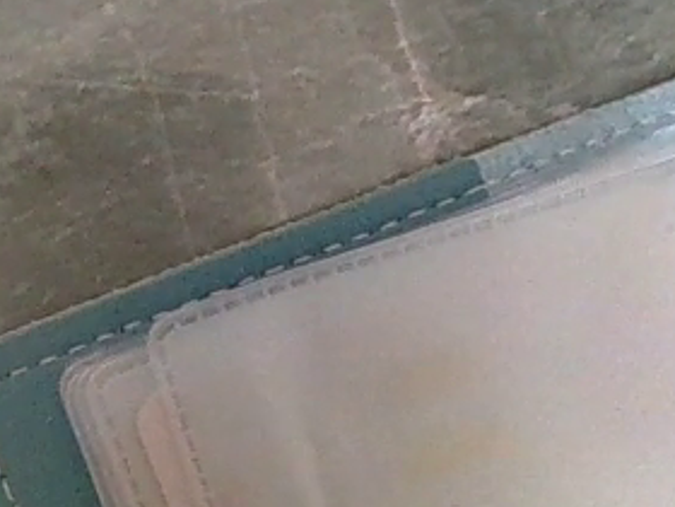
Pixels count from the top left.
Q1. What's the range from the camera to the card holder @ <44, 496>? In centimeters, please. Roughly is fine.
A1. Close to 9 cm.

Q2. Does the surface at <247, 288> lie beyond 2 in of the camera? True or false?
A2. true

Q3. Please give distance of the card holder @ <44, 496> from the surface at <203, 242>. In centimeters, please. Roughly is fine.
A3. They're about 3 cm apart.

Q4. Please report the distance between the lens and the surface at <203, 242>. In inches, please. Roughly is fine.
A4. It's 4 in away.

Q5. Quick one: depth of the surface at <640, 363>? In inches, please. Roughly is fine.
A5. The camera is 4 in from the surface at <640, 363>.

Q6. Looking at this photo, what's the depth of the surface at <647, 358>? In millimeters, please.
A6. 102 mm from the camera.

